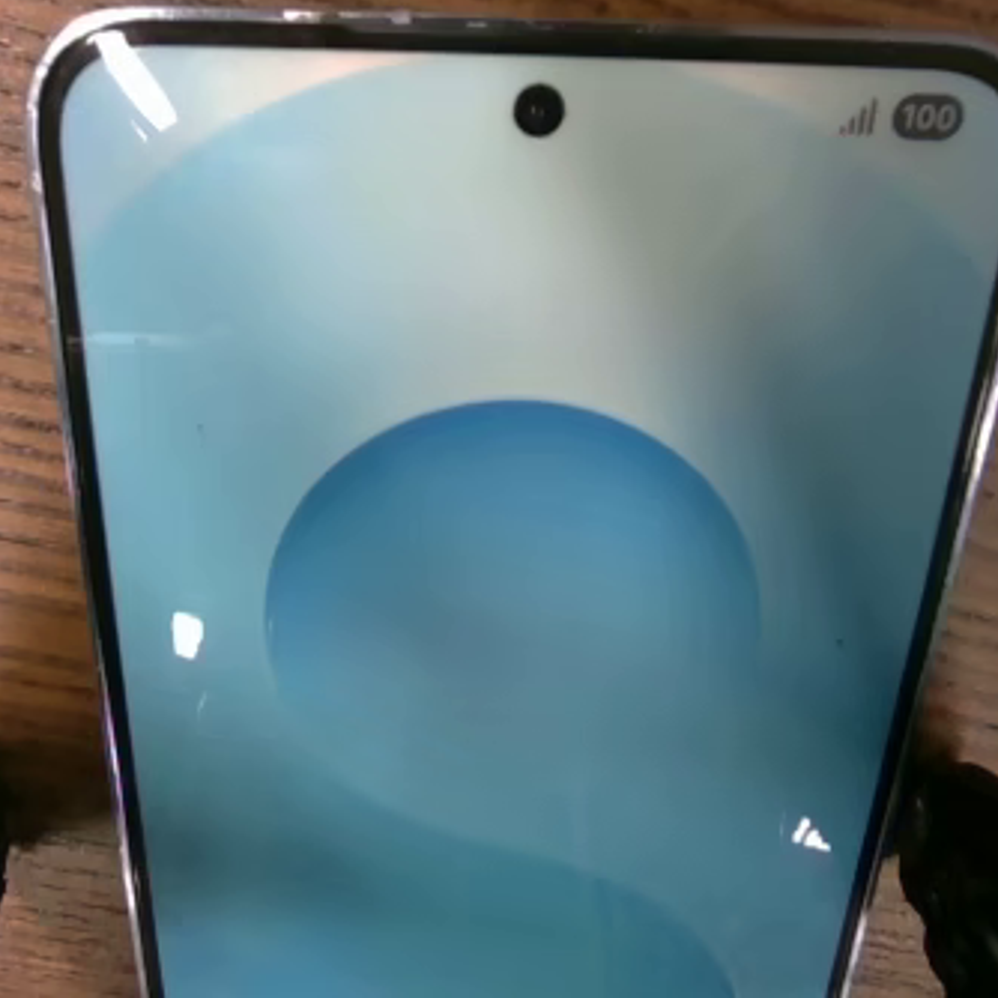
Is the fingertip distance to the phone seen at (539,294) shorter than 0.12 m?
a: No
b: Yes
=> b
